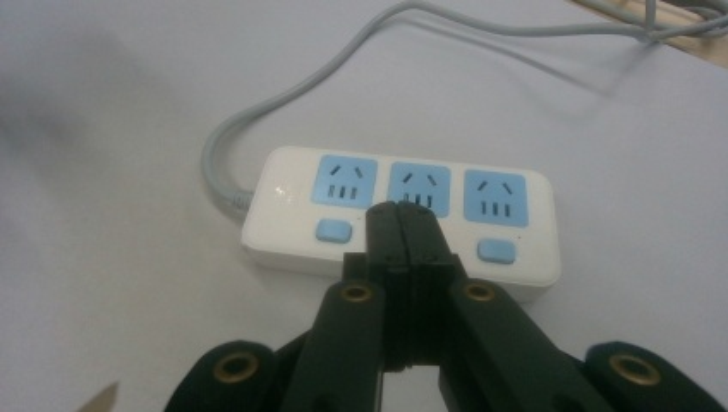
Let me know the depth of the spot at (153, 347). Give it in centimetres. Roughly is fine. Spell it out.
Answer: twenty centimetres
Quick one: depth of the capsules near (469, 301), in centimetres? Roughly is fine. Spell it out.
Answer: not in this picture
Which object, the spot at (416, 388) or the spot at (254, 74), has more distance to the camera?
Answer: the spot at (254, 74)
Give the pixel coordinates of the strip.
Answer: (284, 210)
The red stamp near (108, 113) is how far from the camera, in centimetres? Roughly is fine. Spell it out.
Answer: no red stamp in view
